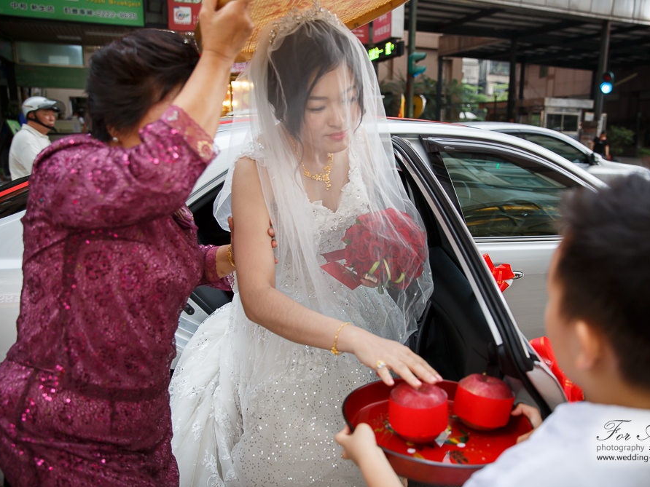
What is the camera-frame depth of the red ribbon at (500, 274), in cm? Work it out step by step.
Edge pixels: (485, 253), (504, 290)
True span across the view ~ 13.9 cm
Span in the image = sqrt((504 - 485)**2 + (290 - 253)**2) = 42 px
Focal length ~ 480 px
Depth = focal length * true span / span in the image = 480 * 13.9 / 42 = 158.9 cm
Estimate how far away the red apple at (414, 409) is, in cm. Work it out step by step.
Edge pixels: (423, 382), (422, 443)
True span across the view ~ 12.5 cm
Span in the image = sqrt((423 - 422)**2 + (443 - 382)**2) = 61 px
Depth = focal length * true span / span in the image = 480 * 12.5 / 61 = 98.4 cm
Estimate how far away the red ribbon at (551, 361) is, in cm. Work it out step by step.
Edge pixels: (537, 337), (579, 401)
True span across the view ~ 20.8 cm
Span in the image = sqrt((579 - 537)**2 + (401 - 337)**2) = 77 px
Depth = focal length * true span / span in the image = 480 * 20.8 / 77 = 129.7 cm
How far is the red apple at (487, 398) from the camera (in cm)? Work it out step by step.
Edge pixels: (453, 401), (513, 401)
True span across the view ~ 13.1 cm
Span in the image = 513 - 453 = 60 px
Depth = focal length * true span / span in the image = 480 * 13.1 / 60 = 104.8 cm
